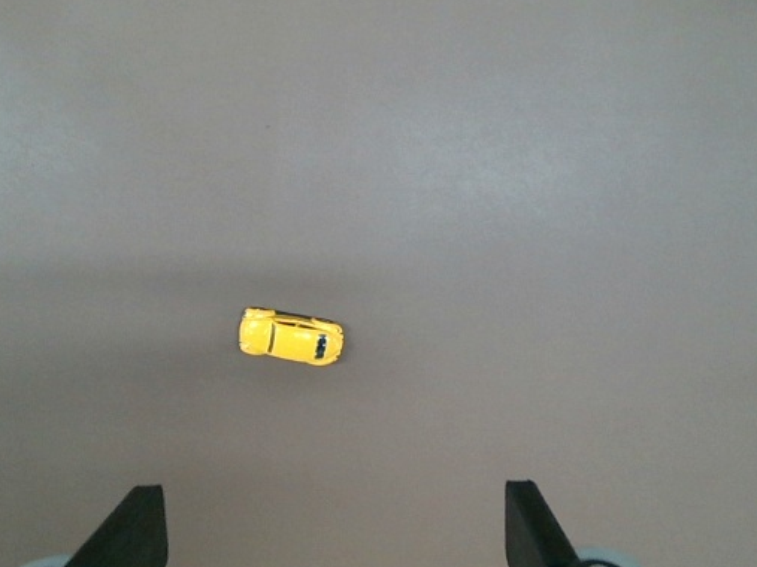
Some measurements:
The yellow beetle car @ (293, 337) is located 0.414 m from the end effector's fingertips.
